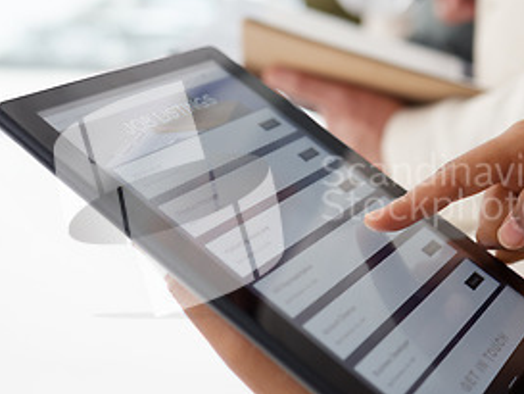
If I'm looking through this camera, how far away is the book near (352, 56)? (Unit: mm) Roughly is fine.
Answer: roughly 1066 mm
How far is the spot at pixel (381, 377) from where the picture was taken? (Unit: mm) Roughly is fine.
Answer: roughly 697 mm
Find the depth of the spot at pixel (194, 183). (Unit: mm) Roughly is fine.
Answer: roughly 736 mm
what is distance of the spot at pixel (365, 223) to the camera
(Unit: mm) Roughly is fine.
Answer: roughly 776 mm
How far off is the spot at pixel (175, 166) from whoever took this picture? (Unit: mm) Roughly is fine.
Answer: roughly 740 mm
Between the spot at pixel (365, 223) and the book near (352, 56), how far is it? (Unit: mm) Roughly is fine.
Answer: roughly 324 mm
